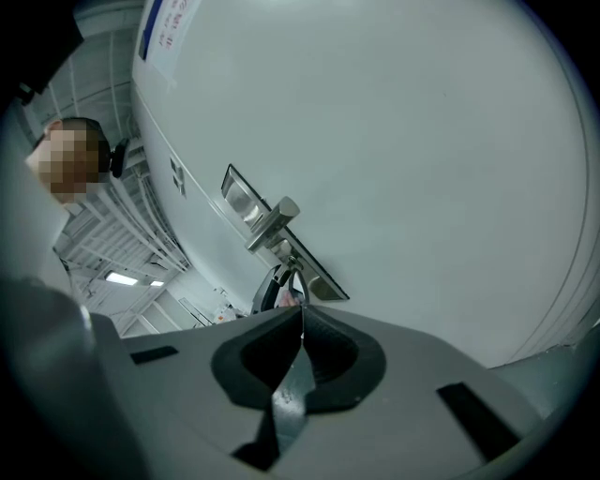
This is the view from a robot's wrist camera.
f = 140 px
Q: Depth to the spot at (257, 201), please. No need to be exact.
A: Approx. 22cm
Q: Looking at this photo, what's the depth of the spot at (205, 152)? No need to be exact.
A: Approx. 24cm
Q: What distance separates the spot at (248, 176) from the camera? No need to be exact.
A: Approx. 21cm
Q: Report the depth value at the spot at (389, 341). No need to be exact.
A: Approx. 5cm
